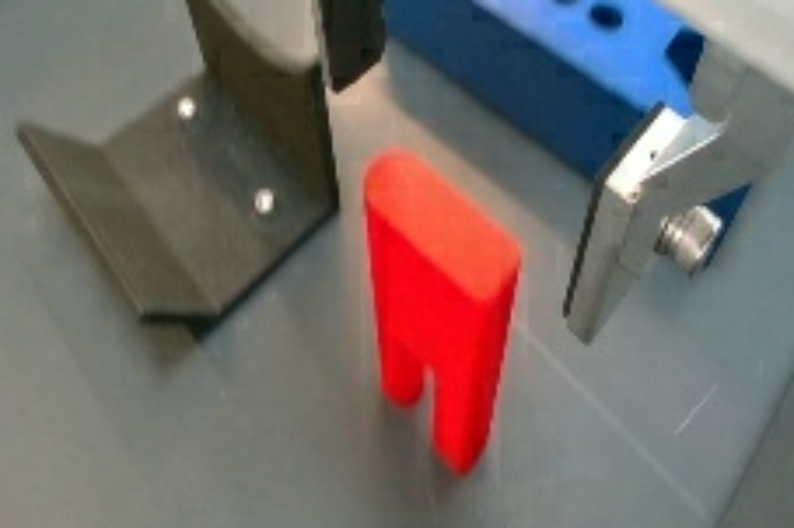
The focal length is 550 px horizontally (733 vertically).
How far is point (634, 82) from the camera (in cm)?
27.0
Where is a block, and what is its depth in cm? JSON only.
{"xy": [445, 274], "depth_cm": 15.5}
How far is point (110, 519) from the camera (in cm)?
22.2
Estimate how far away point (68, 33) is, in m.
0.358
